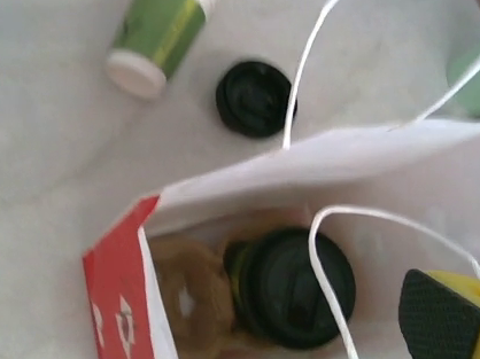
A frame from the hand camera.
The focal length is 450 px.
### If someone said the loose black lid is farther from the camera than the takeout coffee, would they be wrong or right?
right

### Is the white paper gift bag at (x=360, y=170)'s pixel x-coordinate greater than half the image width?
yes

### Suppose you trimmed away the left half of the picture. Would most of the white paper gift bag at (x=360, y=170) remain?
yes

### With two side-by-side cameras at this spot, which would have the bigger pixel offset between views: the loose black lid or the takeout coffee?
the takeout coffee

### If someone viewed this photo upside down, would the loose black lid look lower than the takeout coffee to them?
yes

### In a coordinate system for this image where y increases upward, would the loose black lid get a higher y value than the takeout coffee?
yes

